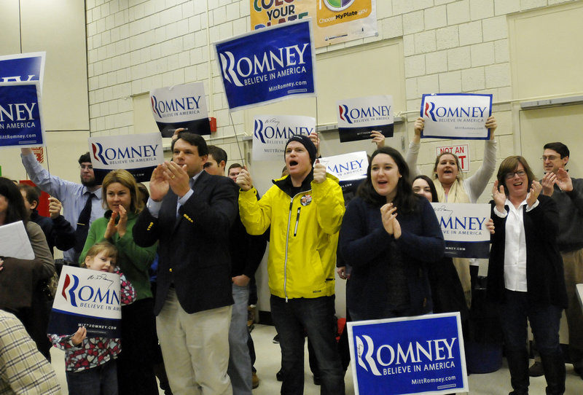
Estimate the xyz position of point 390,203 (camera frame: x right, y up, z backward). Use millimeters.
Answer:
(483, -30, -2414)

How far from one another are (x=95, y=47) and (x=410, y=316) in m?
6.99

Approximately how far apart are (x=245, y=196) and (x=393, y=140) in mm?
2714

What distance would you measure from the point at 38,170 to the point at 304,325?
2503 mm

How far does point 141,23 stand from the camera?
23.4 feet

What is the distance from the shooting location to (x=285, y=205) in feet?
9.40

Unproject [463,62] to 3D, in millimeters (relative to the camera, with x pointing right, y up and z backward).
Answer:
(1634, 1287, -4730)

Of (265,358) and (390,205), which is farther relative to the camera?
(265,358)

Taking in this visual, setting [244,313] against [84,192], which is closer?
[244,313]

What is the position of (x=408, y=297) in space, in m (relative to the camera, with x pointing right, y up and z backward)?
(0.58, -0.50, -2.47)

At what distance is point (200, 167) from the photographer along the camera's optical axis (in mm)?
2750

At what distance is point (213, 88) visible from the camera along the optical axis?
6.36 m

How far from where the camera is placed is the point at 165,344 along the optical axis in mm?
2674

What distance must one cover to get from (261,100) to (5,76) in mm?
2197

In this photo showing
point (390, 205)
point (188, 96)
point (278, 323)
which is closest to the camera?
point (390, 205)

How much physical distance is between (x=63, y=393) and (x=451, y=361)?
9.43 feet

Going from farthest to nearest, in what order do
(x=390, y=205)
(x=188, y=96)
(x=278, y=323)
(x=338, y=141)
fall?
1. (x=338, y=141)
2. (x=188, y=96)
3. (x=278, y=323)
4. (x=390, y=205)

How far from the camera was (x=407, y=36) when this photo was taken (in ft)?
16.5

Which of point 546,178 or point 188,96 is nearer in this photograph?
point 546,178

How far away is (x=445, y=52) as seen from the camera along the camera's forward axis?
4.82m

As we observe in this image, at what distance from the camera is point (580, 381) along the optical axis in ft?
11.8

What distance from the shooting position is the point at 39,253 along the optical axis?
2.96 m

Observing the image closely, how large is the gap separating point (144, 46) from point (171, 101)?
366 cm
